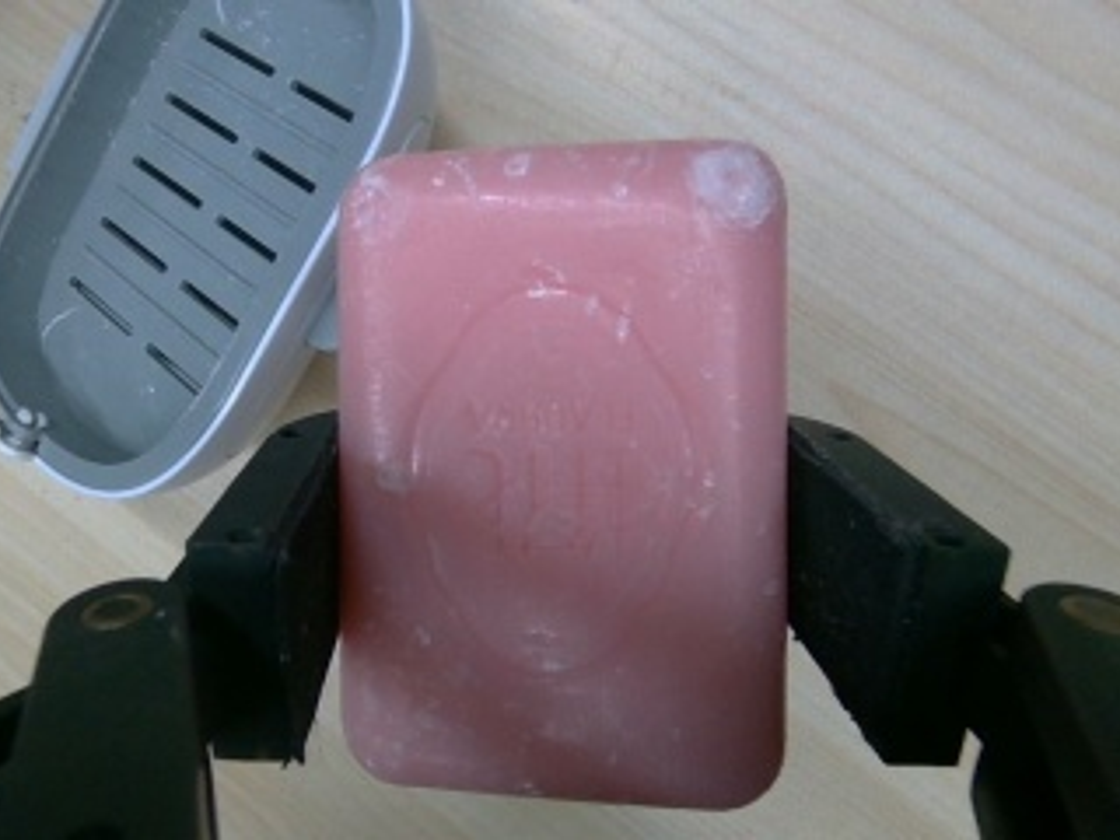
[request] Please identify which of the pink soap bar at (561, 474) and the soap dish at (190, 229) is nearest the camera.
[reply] pink soap bar
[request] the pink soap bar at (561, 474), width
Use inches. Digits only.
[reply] 1.9
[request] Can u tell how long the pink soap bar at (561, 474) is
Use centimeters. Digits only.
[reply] 7.1
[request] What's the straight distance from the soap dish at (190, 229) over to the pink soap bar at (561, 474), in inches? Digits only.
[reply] 4.9
